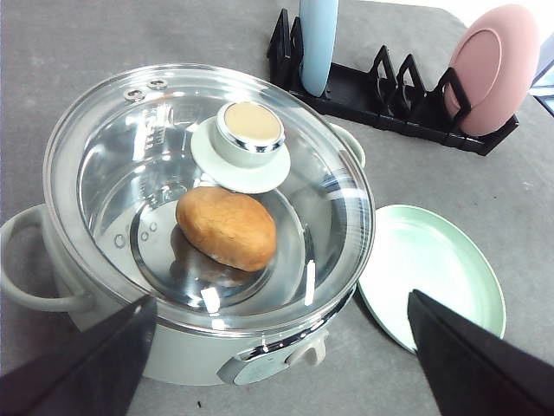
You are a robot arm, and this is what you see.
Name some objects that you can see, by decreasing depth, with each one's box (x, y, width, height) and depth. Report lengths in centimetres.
- black dish rack: [267, 9, 252, 147], 64.9 cm
- pink plate: [445, 4, 95, 132], 57.9 cm
- light green plate: [358, 205, 148, 147], 52.6 cm
- glass pot lid: [44, 64, 330, 272], 33.3 cm
- brown bread roll: [176, 187, 100, 84], 32.2 cm

